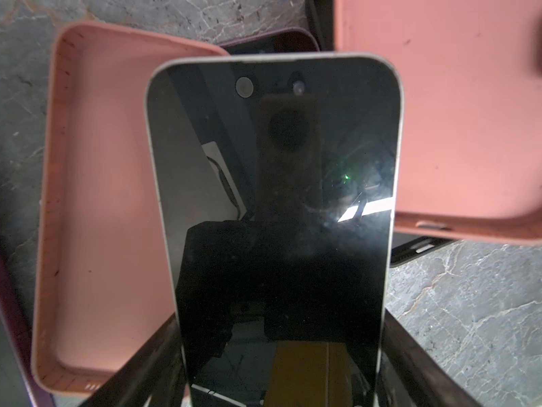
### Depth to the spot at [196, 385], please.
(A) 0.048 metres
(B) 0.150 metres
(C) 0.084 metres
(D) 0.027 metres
C

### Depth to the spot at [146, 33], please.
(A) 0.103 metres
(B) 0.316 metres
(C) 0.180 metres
A

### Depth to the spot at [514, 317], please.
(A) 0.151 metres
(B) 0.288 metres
A

